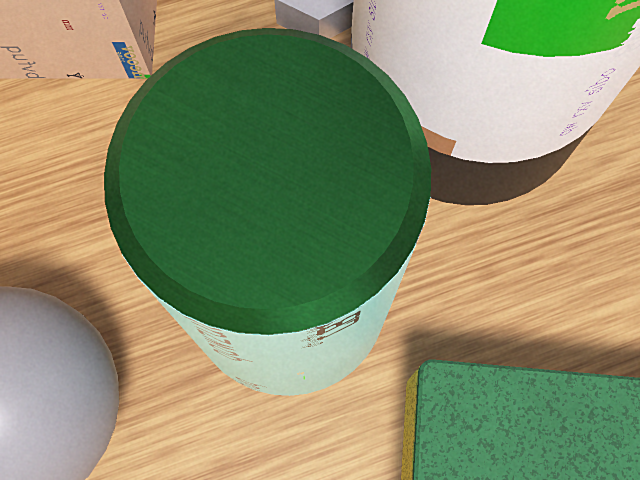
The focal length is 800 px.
> distance from camera to the spot at pixel <41, 288>? Answer in a sentence.
From where the picture was taken, the spot at pixel <41, 288> is about 276 millimeters away.
> Less than 100 millimeters from the camera: is that where the spot at pixel <618, 184> is? Reply YES or NO.
NO.
> Give the depth of the spot at pixel <234, 208> relative to the camera. Answer in a sentence.
Along the camera's viewing axis, the spot at pixel <234, 208> is 155 millimeters out.
> Estimate the distance between the camera and the can seen at <271, 202>. Answer in a sentence.
In camera coordinates, the can seen at <271, 202> has a depth of 155 millimeters.
> distance from camera to the spot at pixel <44, 205>? Answer in a sentence.
Relative to the camera, the spot at pixel <44, 205> sits at a depth of 284 millimeters.
> Give me the range from the camera to the spot at pixel <175, 10>. Answer in a sentence.
The distance from the camera to the spot at pixel <175, 10> is 307 millimeters.
